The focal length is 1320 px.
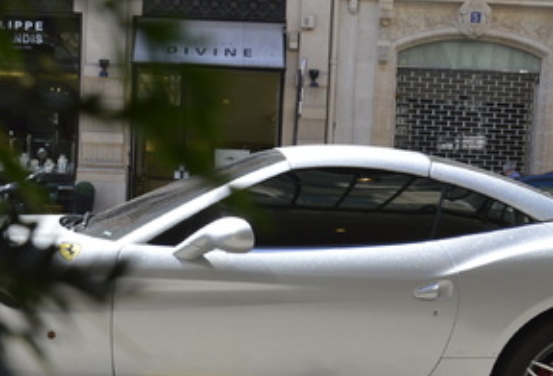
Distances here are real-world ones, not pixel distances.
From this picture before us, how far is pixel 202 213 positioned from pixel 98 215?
2.95 ft

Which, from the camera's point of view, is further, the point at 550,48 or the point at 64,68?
the point at 550,48

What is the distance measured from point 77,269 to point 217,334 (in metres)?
4.73

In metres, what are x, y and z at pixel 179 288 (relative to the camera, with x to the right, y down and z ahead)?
(-0.42, 0.44, 5.75)

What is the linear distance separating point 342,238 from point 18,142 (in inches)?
196

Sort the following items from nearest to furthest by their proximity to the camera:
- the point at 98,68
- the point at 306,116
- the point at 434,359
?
the point at 98,68, the point at 434,359, the point at 306,116

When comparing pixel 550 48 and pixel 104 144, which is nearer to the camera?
pixel 104 144

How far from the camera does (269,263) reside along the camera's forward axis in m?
5.84

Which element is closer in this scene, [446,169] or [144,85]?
[144,85]

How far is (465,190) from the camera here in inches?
248

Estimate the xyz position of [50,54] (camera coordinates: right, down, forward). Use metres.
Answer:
(-0.19, -0.11, 1.10)

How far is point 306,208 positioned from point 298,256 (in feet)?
0.98

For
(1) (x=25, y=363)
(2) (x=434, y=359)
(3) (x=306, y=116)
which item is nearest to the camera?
(1) (x=25, y=363)

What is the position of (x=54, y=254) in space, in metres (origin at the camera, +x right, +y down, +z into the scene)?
(-0.18, 0.05, 1.08)

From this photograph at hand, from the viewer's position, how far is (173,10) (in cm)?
102

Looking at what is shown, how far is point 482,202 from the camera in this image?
6297 mm

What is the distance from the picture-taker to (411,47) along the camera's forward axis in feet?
87.4

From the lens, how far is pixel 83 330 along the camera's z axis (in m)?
1.20

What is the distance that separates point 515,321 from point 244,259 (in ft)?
4.06

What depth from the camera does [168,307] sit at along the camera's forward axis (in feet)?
18.7

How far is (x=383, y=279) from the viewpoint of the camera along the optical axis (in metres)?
5.88

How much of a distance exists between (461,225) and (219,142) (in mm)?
5279

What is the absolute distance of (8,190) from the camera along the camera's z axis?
1137 mm
